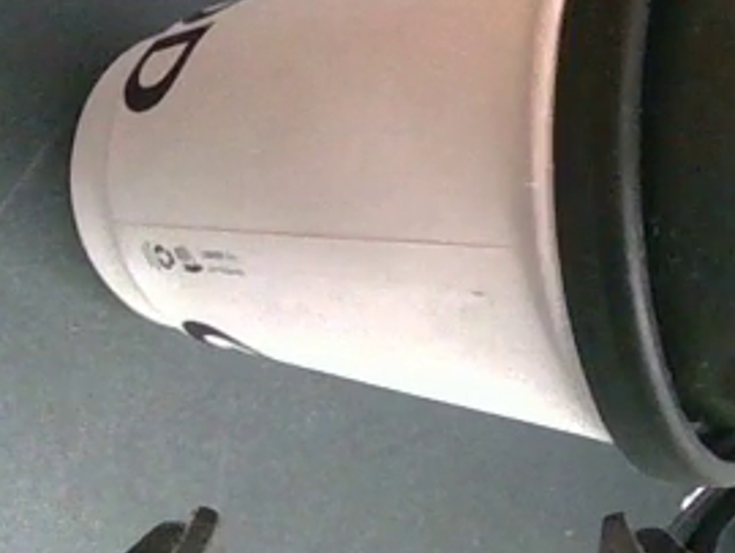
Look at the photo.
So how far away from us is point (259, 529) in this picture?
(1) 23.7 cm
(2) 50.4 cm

1

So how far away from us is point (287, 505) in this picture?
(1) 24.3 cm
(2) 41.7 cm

1

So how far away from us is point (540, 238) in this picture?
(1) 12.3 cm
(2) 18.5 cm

1

